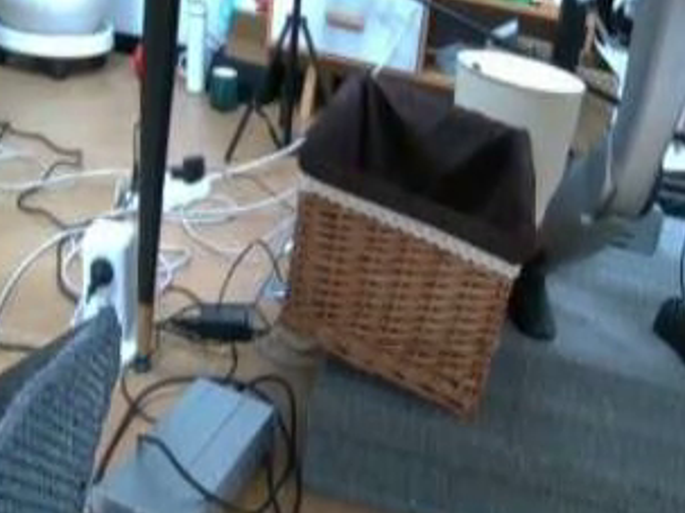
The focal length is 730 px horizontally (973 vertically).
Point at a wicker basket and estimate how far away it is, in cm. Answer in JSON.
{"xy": [405, 301], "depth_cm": 98.9}
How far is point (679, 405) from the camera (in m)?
1.126
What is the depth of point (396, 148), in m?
1.309
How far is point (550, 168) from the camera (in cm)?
136.0
